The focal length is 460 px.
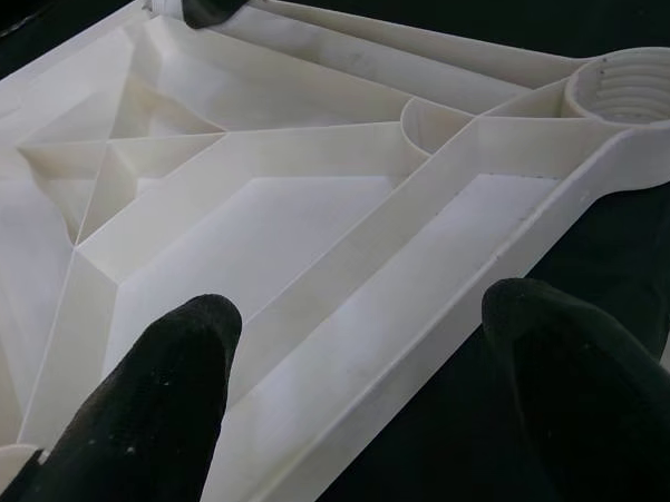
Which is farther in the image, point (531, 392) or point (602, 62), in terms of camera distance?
point (602, 62)

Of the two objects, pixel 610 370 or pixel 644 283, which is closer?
pixel 610 370

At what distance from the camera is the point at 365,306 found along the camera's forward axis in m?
0.184

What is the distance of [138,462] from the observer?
2.27 inches

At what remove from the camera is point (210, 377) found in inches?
3.23

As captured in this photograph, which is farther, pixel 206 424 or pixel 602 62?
pixel 602 62

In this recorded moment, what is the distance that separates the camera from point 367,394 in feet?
0.423

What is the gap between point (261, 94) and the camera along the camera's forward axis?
32.7 cm

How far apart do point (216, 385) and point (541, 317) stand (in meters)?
0.060

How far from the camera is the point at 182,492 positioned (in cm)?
6.8

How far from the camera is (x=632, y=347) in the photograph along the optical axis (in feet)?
0.216

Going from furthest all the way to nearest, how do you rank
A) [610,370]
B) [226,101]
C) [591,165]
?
1. [226,101]
2. [591,165]
3. [610,370]

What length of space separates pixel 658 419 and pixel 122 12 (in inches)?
21.35

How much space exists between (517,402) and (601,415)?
2.3cm

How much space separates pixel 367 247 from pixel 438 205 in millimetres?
42

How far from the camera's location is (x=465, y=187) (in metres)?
0.208

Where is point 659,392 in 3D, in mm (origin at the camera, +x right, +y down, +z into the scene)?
(43, 19, 60)

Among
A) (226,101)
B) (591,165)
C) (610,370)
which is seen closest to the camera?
(610,370)

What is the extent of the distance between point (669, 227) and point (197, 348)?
0.640 feet

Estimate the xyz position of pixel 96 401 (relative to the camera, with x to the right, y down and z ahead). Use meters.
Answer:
(-0.033, 0.021, 0.063)

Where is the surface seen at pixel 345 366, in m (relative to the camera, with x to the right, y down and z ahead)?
(0.004, 0.043, 0.170)

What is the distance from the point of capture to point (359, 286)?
0.622 feet

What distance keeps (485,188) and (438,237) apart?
1.33 inches
